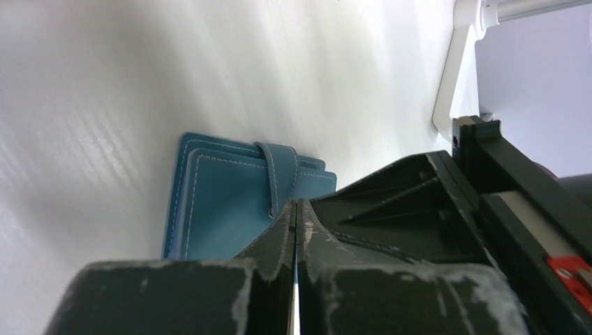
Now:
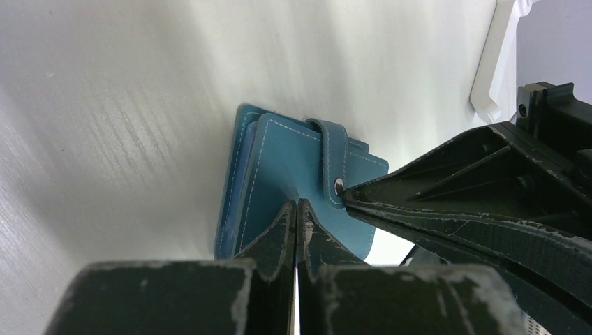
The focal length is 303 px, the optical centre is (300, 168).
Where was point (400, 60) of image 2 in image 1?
[356, 85]
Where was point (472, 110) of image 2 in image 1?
[436, 130]
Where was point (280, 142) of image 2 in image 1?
[222, 170]
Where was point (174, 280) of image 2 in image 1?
on the gripper
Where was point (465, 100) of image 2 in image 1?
[427, 120]
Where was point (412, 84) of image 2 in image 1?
[370, 108]
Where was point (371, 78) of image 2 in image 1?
[325, 103]
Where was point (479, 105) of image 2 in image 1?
[441, 126]
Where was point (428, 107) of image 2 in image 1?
[387, 129]
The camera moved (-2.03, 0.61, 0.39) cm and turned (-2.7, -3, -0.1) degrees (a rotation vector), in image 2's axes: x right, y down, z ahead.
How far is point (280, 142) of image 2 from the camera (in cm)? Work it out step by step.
In image 1: (222, 170)
Lens distortion: small
With the camera's turn undone = (222, 170) rotated by (2.7, 3, 0.1) degrees = (239, 156)
Disparity in x = 239 − 280 = -41 px
Pixels from centre = 239 − 300 = -61 px
Depth = (focal length × move right − pixels from centre × move ahead) ÷ disparity = (303 × (-2.03) − (-61) × 0.39) ÷ (-41) = (-615.09 − (-23.79)) ÷ (-41) = -591.3 ÷ (-41) = 14.4 cm
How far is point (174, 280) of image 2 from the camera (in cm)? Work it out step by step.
In image 1: it moves with the camera, so can't triangulate
Estimated depth ≈ 3.2 cm
